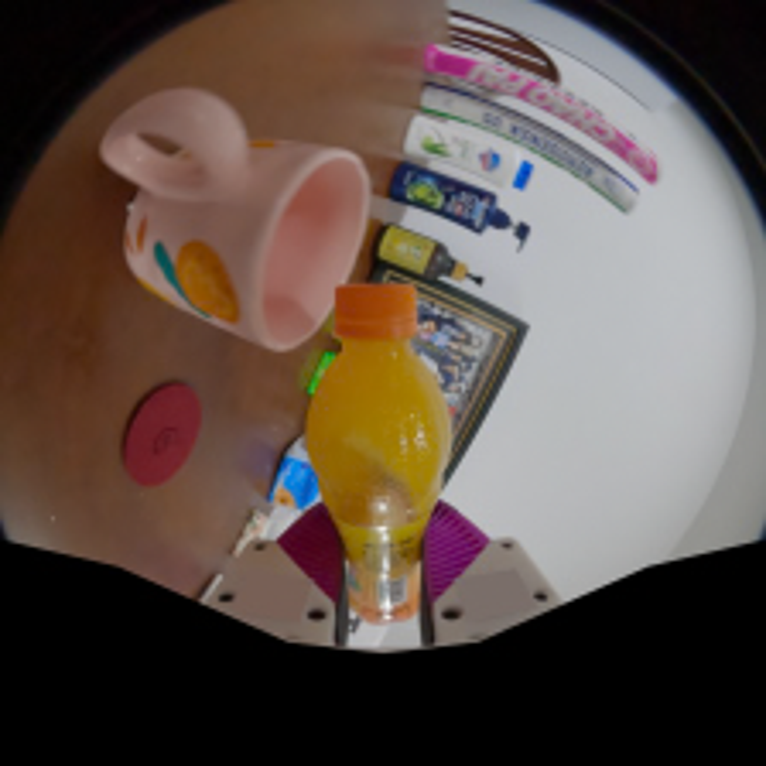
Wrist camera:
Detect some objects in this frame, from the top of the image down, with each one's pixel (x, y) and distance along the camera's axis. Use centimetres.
white tube: [432, 138]; 35.3 cm
dark blue pump bottle: [463, 203]; 40.9 cm
framed photo: [463, 340]; 62.8 cm
red round coaster: [162, 432]; 17.2 cm
blue white packet: [295, 483]; 54.2 cm

